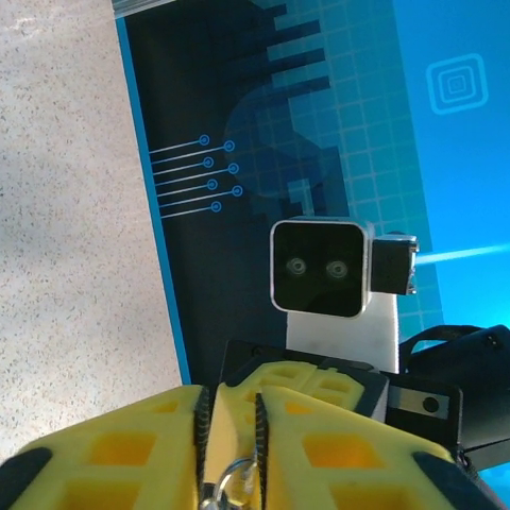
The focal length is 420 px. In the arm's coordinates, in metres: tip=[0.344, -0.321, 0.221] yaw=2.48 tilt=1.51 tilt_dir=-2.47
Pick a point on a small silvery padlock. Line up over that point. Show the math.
Small silvery padlock: pixel (241, 480)
Where the gripper would land: left of the picture
Offset right in the picture ~ 0.025 m
Offset up in the picture ~ -0.006 m
Picture right, in the arm's axes = (cos(yaw), sin(yaw)) = (cos(2.48), sin(2.48)) = (-0.789, 0.614)
Picture up, in the arm's axes = (-sin(yaw), cos(yaw)) = (-0.614, -0.789)
Move = offset right * picture right + offset up * picture up = 0.025 * (-0.789, 0.614) + (-0.006) * (-0.614, -0.789) = (-0.016, 0.020) m
Goal = tip + move = (0.344, -0.321) + (-0.016, 0.020) = (0.328, -0.301) m
Length of the move = sqrt((-0.016)**2 + 0.020**2) = 0.026 m
Lined up before the move (within 0.02 m)? 0.026 >= 0.02, so no
